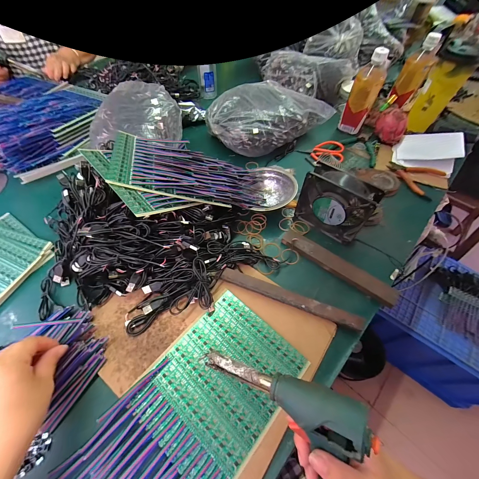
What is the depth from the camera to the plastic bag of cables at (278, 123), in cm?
59.3
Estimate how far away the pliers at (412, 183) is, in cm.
51.9
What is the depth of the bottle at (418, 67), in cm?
60.5
